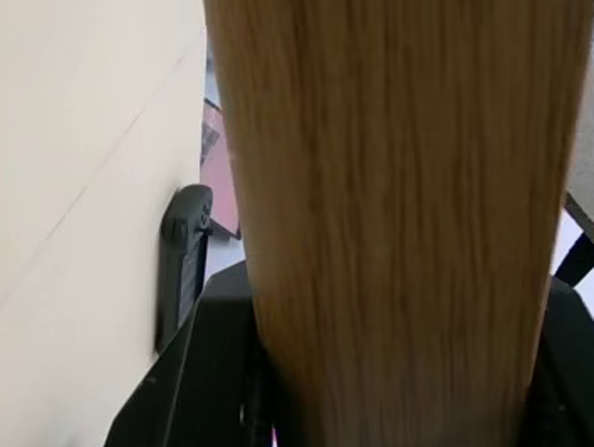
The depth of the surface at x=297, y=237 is 6cm.
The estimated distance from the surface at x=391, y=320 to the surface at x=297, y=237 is 1cm.
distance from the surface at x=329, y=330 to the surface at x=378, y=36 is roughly 3cm
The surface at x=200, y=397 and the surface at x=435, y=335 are 2cm apart.
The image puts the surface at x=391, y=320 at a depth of 6cm.
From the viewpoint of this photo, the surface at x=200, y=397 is 6cm away.
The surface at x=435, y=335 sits 6cm from the camera.
